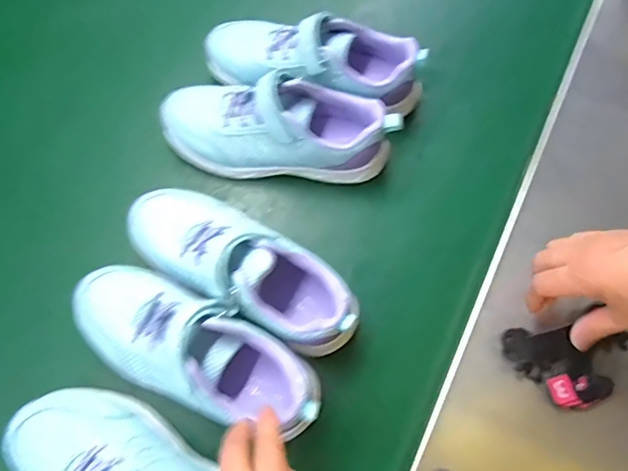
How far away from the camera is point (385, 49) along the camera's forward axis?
1.667 ft

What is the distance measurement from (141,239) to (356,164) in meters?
0.228

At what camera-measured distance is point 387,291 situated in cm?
48.1

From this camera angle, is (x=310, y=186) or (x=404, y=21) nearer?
(x=310, y=186)

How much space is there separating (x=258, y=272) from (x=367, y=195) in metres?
0.173

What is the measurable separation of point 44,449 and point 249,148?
322mm

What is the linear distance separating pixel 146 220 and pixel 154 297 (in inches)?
3.13

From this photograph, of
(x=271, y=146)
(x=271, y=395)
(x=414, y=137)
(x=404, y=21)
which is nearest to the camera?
(x=271, y=395)

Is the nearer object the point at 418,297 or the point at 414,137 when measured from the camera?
the point at 418,297

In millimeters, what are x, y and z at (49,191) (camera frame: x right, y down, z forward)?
(-545, -91, 967)

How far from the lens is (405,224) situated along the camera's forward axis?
0.512 m

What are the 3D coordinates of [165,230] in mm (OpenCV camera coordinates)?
(-141, -5, 446)

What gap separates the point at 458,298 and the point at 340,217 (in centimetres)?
15.2

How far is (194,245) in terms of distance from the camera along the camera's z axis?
0.428m

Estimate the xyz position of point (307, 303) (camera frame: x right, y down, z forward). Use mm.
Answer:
(-7, 65, 449)

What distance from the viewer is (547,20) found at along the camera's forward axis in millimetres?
607

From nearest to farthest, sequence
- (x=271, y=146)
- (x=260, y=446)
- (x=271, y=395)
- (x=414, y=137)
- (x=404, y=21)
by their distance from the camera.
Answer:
(x=260, y=446) < (x=271, y=395) < (x=271, y=146) < (x=414, y=137) < (x=404, y=21)

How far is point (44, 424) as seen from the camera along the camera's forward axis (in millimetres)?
389

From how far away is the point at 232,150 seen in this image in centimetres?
48.6

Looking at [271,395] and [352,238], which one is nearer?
[271,395]

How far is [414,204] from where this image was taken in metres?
0.521

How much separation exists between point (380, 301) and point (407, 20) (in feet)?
1.300

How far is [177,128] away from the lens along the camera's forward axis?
1.640ft
